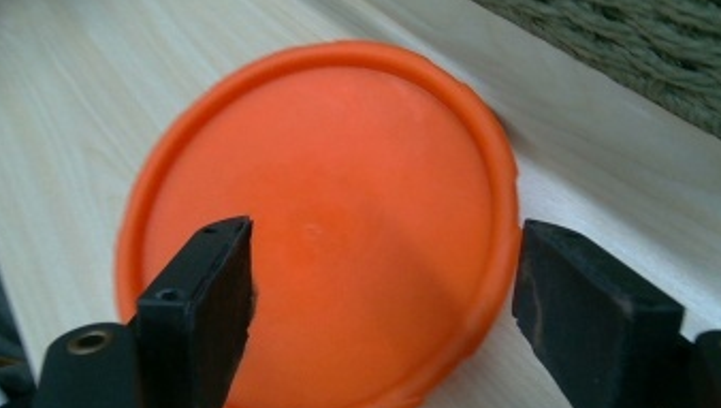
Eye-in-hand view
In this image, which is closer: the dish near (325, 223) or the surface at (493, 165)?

surface at (493, 165)

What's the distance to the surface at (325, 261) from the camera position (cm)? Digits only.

17.0

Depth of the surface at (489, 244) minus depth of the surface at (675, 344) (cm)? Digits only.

6.9

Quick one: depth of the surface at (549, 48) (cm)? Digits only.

18.5

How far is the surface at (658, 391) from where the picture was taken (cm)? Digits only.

7.1

